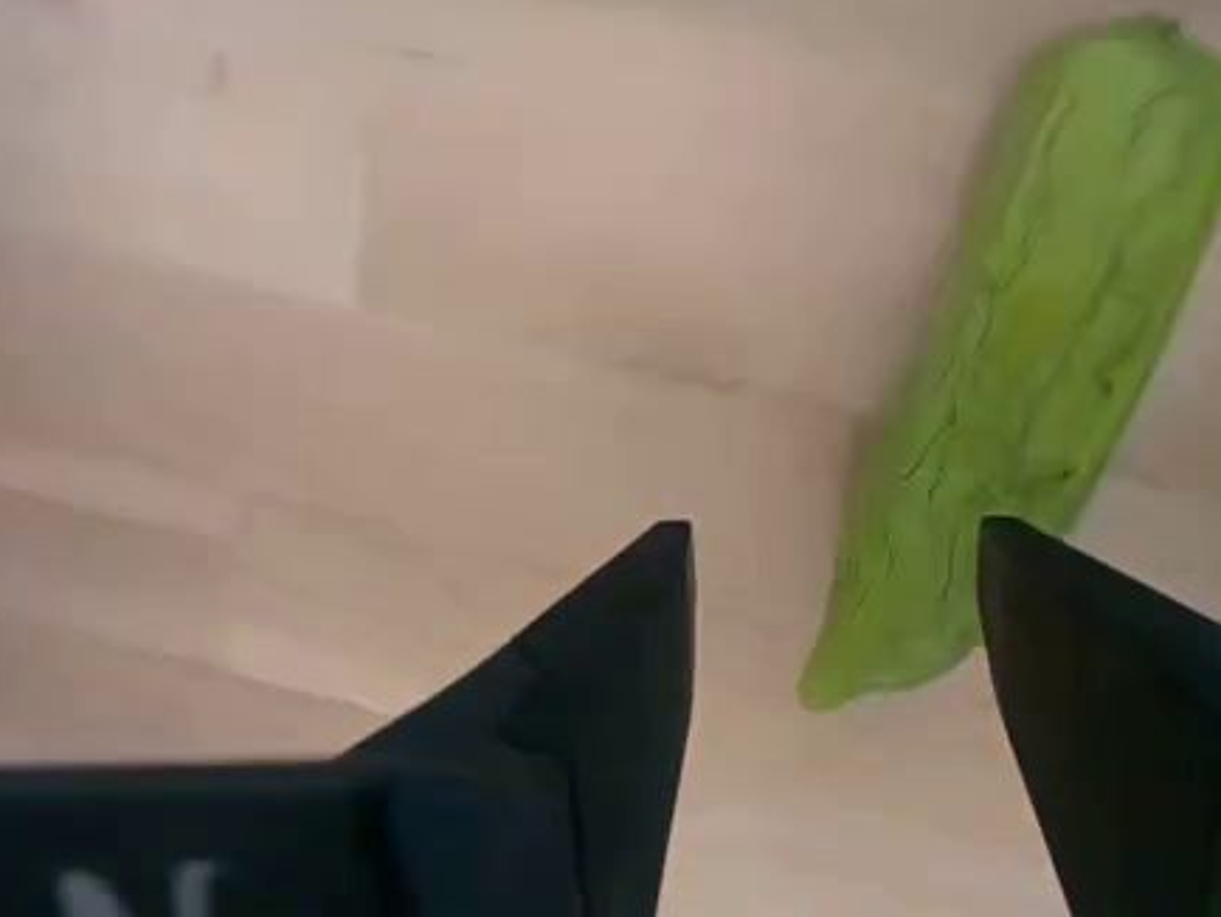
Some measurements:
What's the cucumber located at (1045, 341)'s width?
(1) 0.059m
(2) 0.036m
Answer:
(2)
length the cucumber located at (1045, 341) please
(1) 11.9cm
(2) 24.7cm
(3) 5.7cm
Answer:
(1)
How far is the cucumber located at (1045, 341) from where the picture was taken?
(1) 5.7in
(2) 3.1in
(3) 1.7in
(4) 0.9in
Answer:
(1)
